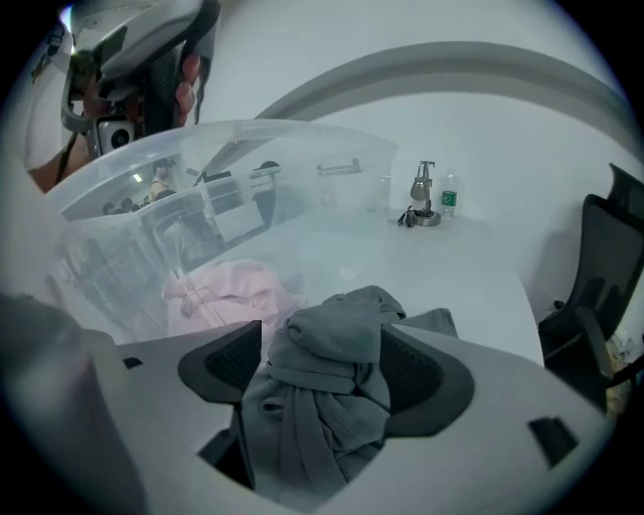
Which is further off, the point at 420,236 or the point at 401,296? point at 420,236
Work out how far the point at 321,348 is from the camera's viewpoint. [m] Number only. 0.141
Is the point at 416,181 further back in the scene than the point at 351,342? Yes
What is the depth value of the point at 341,251 in m? Number only. 0.480
depth of the point at 426,171
[m] Number only. 0.456
Taking depth into account, what's the distance between the point at 420,236 and the point at 426,171 in m? Number only. 0.252
